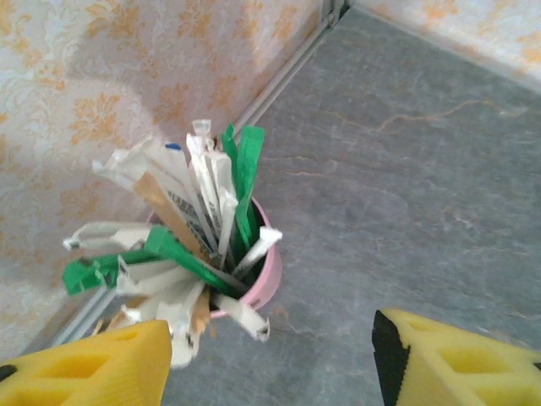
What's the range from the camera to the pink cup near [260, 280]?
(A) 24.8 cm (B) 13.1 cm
A
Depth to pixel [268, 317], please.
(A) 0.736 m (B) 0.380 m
B
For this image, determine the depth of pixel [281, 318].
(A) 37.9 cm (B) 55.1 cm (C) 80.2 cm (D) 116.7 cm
A
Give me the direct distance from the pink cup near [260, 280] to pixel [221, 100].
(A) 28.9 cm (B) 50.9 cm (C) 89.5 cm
A
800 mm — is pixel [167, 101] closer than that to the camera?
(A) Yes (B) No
A
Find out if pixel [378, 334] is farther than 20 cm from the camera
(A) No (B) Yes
A
